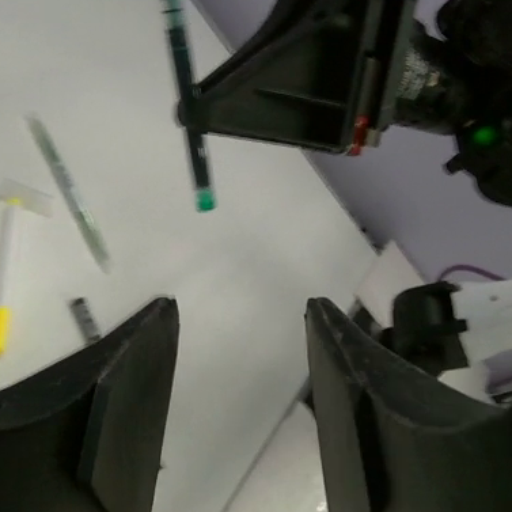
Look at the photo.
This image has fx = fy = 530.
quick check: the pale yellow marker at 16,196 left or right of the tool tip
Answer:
Left.
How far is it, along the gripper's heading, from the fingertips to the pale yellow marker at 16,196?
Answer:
Approximately 21.2 cm.
